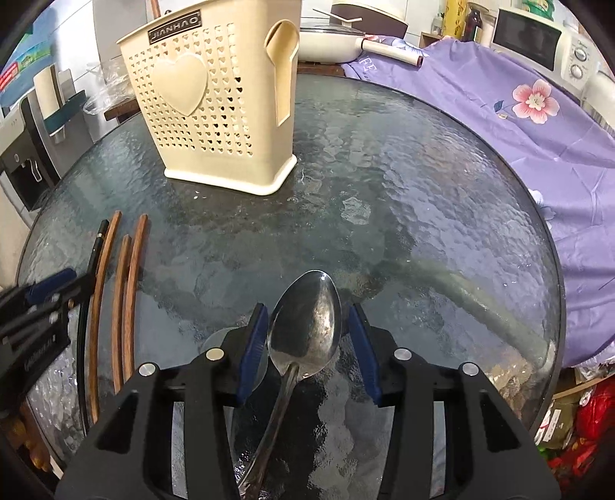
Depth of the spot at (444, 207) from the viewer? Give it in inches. about 7.6 inches
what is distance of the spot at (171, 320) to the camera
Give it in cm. about 12.6 centimeters
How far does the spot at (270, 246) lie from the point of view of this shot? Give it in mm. about 161 millimeters
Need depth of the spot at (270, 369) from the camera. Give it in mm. about 112 millimeters
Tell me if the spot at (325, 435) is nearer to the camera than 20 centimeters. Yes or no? yes
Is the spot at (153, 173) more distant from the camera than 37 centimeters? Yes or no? no
